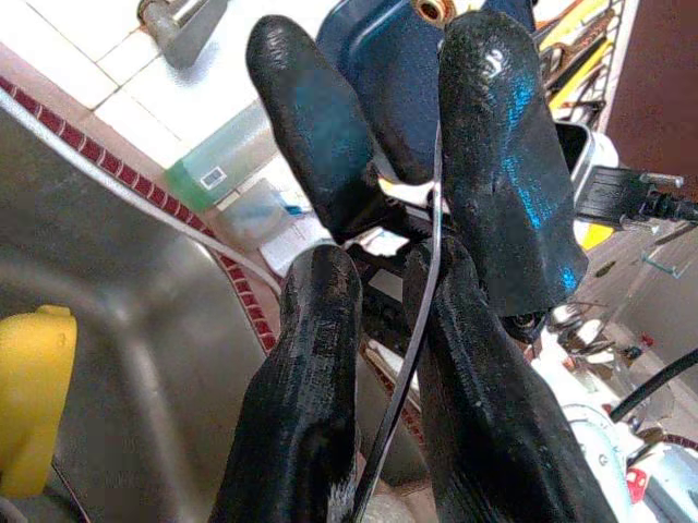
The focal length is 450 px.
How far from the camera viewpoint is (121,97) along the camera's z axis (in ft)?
1.432

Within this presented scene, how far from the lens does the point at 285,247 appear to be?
2.140ft

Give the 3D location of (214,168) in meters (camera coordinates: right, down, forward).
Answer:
(-0.152, -0.103, 0.486)

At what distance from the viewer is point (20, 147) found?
33.2 centimetres

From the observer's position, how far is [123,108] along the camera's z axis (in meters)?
0.445

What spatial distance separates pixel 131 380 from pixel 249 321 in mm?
132

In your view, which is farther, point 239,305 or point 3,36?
point 239,305

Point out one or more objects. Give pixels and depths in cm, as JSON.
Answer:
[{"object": "thin metal utensil", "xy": [418, 338], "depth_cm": 7.9}]

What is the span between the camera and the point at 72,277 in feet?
1.434

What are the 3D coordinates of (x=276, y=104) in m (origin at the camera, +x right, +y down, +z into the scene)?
(-0.022, -0.046, 0.129)

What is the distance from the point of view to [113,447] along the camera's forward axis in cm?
40.0

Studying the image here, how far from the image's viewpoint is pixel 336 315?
7.3 centimetres

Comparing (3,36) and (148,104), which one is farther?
(148,104)

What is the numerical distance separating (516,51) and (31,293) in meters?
0.465

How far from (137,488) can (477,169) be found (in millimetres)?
434

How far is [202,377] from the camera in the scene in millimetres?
470

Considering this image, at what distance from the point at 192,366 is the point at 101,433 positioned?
0.103 meters

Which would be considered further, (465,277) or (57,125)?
(57,125)
